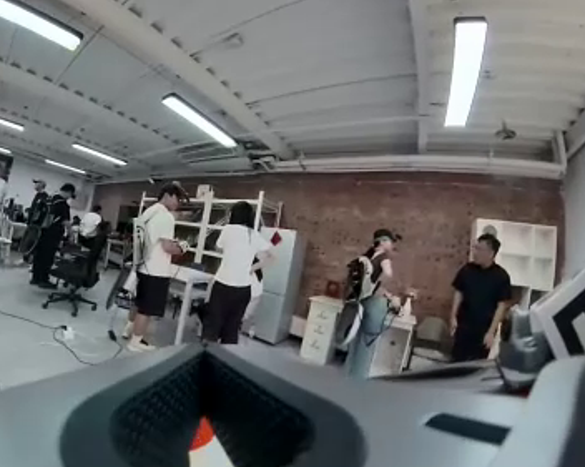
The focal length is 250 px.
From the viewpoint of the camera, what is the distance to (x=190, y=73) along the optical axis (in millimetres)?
1936

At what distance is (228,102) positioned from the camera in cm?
248.3

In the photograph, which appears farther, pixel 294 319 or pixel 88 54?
pixel 294 319

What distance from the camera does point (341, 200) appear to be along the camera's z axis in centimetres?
365.0

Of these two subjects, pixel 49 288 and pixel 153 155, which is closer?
pixel 49 288

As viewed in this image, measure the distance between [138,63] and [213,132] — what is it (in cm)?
115.0

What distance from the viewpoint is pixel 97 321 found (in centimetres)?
204.9

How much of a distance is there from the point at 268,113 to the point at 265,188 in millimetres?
1406

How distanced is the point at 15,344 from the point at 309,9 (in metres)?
3.350

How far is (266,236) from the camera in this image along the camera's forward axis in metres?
3.311

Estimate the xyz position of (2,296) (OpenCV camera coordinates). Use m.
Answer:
(-3.033, 0.778, 1.477)

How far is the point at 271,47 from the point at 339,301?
2.844 m

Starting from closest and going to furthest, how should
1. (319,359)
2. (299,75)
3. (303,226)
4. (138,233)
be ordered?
(138,233) → (299,75) → (319,359) → (303,226)

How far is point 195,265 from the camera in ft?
11.272

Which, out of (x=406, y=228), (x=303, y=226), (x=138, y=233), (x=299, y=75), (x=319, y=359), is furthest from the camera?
(x=303, y=226)

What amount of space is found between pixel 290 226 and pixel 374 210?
121.3 cm

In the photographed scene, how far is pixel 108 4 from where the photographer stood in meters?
1.075

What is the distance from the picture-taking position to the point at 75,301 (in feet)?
6.719

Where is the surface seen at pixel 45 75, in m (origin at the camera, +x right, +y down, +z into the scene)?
(-2.771, -1.984, 1.686)

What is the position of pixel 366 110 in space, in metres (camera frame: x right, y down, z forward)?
(0.878, -1.331, 2.733)

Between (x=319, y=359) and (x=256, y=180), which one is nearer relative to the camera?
(x=319, y=359)

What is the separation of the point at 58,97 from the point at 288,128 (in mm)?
3115

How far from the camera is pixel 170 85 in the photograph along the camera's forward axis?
2.303 metres
